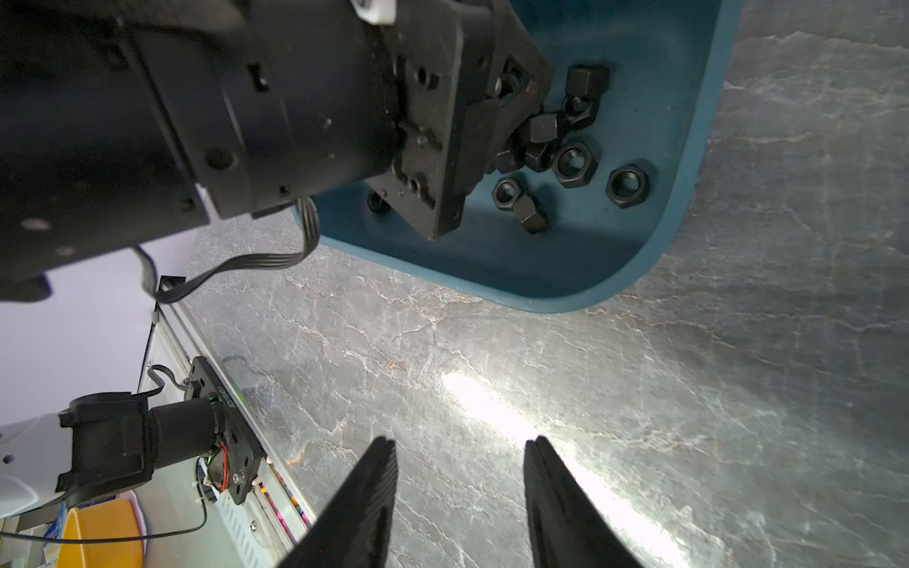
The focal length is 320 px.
From which side should air be blown at the shallow teal-blue plastic storage box near [664, 42] to move it toward the photo's middle, right or left?
A) left B) right
B
If the black nut near [575, 162] were slid right in the camera's view with the gripper held still, would the two get closer?
A) yes B) no
B
